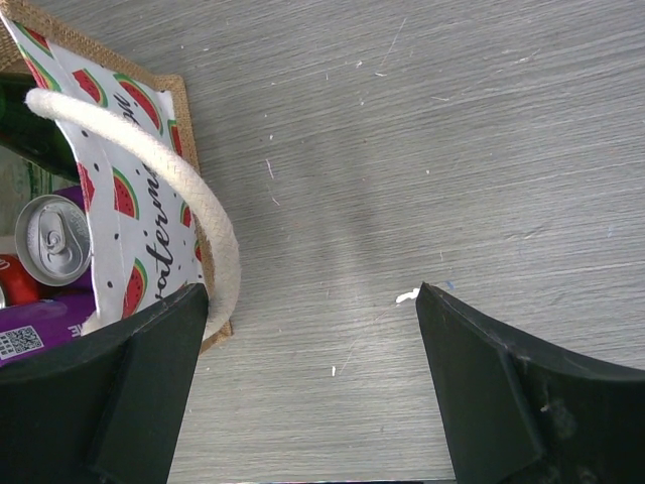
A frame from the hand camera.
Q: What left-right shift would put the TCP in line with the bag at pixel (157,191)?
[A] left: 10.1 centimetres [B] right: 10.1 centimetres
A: A
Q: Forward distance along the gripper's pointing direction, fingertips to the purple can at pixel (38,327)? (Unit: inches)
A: 0.6 inches.
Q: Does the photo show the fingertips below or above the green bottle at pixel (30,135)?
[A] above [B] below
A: B
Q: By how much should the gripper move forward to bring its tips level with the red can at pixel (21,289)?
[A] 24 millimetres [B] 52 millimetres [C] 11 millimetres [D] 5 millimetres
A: B
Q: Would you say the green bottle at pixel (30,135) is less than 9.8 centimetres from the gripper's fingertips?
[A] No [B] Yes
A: A
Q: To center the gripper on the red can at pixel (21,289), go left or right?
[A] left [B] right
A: A
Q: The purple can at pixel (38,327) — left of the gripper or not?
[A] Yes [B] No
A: A
